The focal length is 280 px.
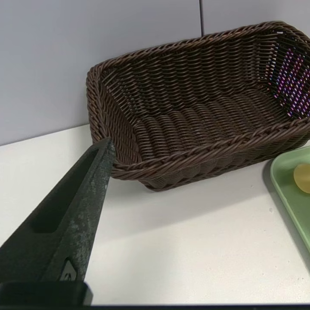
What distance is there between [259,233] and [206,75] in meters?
0.243

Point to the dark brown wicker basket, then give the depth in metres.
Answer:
[218, 107], 0.430 metres

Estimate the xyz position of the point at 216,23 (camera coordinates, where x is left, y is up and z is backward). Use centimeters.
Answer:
(-8.6, 18.3, -37.9)

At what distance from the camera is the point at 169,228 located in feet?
1.102

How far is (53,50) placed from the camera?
0.378 metres

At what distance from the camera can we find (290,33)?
1.185 ft

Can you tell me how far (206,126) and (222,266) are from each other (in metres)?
0.201

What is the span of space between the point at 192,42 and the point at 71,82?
181 millimetres

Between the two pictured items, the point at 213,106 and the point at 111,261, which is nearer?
the point at 111,261

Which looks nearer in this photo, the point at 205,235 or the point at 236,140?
the point at 236,140

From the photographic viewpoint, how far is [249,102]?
423 millimetres

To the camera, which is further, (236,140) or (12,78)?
(12,78)

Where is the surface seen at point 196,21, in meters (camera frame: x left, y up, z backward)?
(-0.057, 0.181, -0.373)

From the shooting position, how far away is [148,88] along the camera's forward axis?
41.9 cm

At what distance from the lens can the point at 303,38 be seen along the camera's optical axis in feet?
1.137

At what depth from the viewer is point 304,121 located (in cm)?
27.2

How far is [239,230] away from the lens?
1.030ft

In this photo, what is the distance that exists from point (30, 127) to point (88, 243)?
41.9 centimetres
